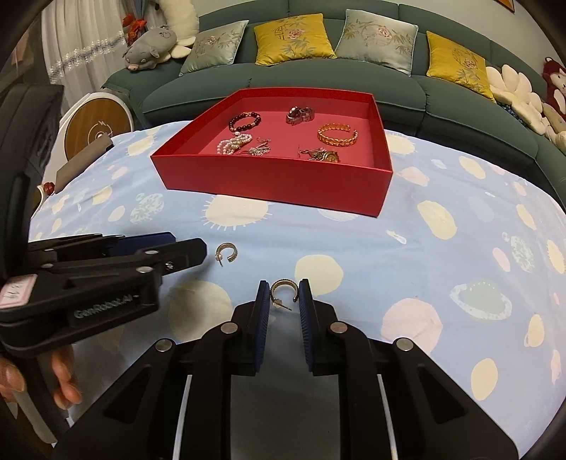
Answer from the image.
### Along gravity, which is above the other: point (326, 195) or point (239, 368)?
Point (239, 368)

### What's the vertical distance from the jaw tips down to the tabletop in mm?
18 mm

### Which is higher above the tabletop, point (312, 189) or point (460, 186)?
Point (312, 189)

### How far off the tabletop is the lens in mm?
142 mm

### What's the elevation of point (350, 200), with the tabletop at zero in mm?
16 mm

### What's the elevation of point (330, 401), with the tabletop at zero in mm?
0 mm

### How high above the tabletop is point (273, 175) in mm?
31 mm

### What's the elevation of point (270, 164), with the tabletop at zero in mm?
43 mm

